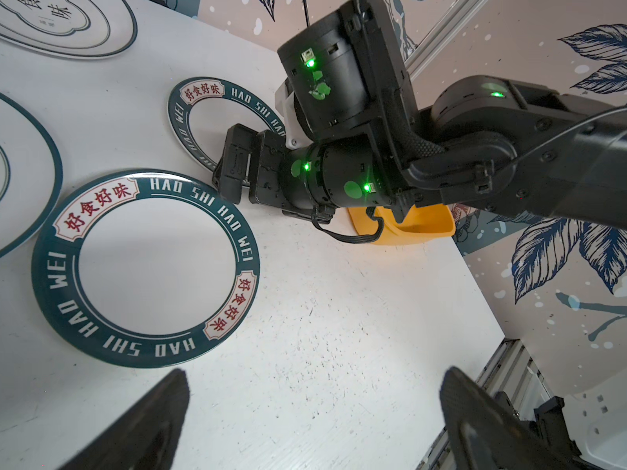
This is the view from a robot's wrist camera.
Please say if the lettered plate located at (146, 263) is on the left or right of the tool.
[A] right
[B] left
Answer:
[B]
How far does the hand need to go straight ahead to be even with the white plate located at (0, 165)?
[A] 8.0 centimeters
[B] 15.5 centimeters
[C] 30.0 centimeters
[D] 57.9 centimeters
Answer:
[B]
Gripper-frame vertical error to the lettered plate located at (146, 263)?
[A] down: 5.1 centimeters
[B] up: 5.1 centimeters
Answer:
[A]
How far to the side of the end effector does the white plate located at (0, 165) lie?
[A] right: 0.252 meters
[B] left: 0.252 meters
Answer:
[B]
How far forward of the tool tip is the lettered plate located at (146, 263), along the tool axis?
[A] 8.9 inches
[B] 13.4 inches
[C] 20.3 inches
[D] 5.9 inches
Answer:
[D]
